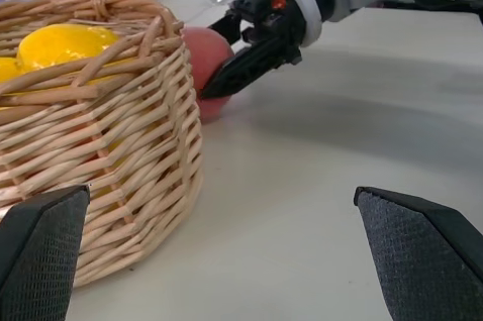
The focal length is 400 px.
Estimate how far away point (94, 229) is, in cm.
18.0
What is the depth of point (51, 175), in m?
0.16
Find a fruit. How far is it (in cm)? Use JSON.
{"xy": [56, 43], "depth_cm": 22.6}
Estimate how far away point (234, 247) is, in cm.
21.2
